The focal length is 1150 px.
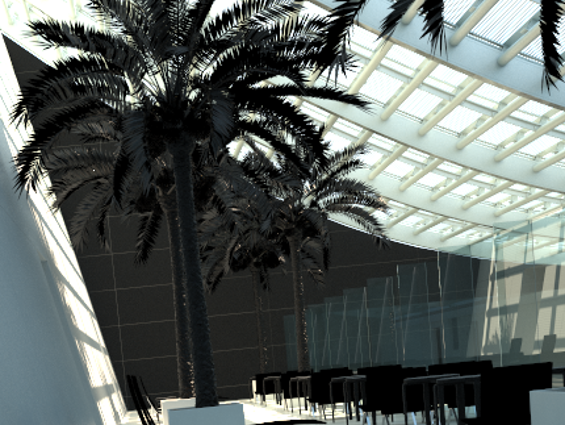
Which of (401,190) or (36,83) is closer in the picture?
(36,83)

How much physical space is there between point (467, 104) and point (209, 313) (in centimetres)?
1664

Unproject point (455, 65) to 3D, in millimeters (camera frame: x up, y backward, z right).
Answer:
(2542, -22743, 3100)

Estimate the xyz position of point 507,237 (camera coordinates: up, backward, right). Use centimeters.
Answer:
(-36, -1574, 293)

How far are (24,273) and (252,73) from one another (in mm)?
4143

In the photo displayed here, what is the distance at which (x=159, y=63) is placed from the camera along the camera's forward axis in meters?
15.5

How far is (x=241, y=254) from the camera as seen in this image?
37049 mm

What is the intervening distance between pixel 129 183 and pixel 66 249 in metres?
12.7

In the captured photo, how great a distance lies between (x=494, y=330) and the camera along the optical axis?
17.5 m

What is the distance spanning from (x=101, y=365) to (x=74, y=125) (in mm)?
13575

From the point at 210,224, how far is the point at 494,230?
13873 millimetres

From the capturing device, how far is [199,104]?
52.5 ft

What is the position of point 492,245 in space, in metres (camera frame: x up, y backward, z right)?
(-0.51, -17.48, 3.03)

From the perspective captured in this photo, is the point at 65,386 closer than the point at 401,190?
Yes

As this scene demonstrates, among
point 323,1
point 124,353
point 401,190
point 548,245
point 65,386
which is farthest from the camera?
point 124,353

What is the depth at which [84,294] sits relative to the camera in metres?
35.3

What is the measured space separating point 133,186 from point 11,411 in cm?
1293

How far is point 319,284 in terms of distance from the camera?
37.4m

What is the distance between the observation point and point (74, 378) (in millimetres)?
15821

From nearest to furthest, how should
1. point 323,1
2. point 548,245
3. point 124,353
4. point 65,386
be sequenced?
1. point 65,386
2. point 548,245
3. point 323,1
4. point 124,353

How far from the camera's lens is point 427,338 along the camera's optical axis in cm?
2122

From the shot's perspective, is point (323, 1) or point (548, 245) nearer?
point (548, 245)

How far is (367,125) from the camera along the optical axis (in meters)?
28.7
